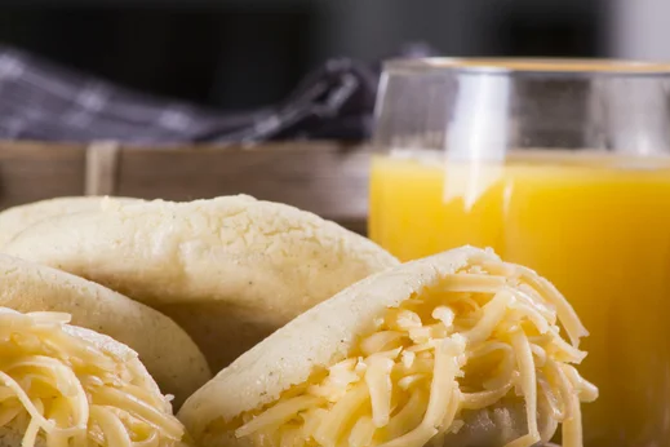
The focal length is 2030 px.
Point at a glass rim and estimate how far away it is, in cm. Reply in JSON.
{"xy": [567, 67], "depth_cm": 46.7}
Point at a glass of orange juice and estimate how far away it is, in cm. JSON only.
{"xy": [594, 233], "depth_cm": 45.4}
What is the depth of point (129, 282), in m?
0.37
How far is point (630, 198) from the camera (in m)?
0.46
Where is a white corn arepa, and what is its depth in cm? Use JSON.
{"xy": [337, 348], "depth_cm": 33.4}
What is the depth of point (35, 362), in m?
0.32
